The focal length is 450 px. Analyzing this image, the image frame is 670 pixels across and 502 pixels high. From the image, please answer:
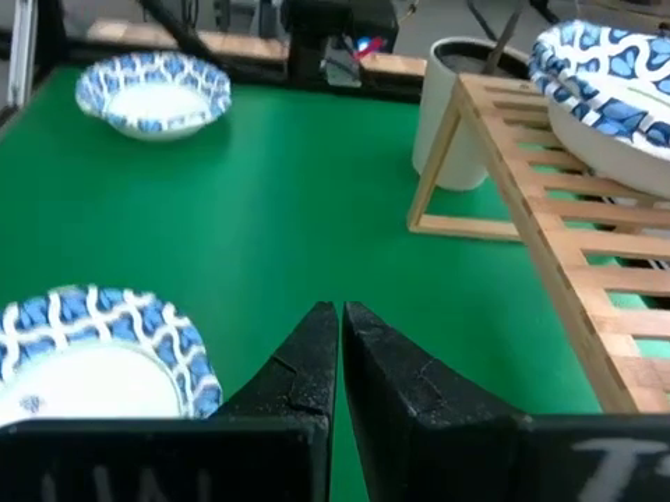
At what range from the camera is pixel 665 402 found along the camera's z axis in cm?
18.1

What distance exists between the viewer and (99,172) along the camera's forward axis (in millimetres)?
475

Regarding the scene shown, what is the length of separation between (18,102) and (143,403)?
0.471 metres

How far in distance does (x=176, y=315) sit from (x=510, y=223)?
379mm

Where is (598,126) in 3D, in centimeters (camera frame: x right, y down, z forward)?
(15.1, -7.2, 27.0)

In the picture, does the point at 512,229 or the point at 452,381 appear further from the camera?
the point at 512,229

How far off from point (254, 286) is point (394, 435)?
0.343 meters

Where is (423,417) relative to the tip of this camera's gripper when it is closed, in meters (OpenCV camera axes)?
(0.008, 0.002, -0.052)

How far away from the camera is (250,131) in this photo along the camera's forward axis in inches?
22.80

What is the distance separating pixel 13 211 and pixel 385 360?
0.467 meters

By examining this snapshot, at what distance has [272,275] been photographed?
412mm

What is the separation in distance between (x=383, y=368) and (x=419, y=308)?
0.349 m

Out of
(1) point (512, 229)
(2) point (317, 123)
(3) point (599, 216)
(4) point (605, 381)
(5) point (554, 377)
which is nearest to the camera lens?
(4) point (605, 381)

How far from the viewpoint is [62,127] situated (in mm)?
522

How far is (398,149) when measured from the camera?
601mm

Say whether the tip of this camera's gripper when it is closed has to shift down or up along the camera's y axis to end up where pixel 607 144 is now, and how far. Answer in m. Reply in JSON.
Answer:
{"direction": "up", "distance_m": 0.082}

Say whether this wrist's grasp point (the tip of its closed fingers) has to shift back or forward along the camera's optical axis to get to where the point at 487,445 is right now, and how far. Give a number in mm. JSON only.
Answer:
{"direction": "back", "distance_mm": 70}

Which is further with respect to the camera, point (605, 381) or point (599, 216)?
point (599, 216)

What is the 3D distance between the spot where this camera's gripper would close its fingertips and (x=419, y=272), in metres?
0.346

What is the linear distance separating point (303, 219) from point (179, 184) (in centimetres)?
14.1

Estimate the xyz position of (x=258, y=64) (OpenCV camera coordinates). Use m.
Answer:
(-0.121, -0.294, 0.709)

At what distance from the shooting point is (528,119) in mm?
352

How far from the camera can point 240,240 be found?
1.437ft

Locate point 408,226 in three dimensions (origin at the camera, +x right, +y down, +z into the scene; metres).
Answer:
(0.077, -0.026, 0.489)

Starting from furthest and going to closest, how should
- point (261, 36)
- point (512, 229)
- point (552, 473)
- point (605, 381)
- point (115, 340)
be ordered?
point (261, 36) > point (512, 229) > point (115, 340) > point (605, 381) > point (552, 473)

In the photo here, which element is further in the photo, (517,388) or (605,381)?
(517,388)

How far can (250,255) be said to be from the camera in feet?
1.394
